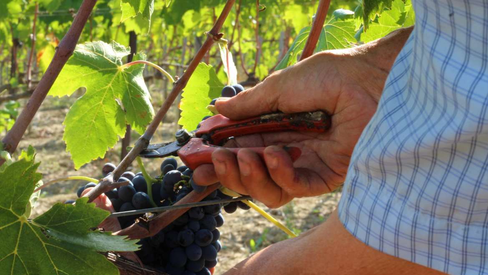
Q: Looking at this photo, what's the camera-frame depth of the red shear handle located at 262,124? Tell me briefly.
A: Close to 80.0 cm.
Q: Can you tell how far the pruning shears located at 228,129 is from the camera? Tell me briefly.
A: Roughly 80.7 cm from the viewpoint.
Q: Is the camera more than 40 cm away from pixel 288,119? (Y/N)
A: Y.
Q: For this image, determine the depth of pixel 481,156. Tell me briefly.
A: About 53.2 cm.
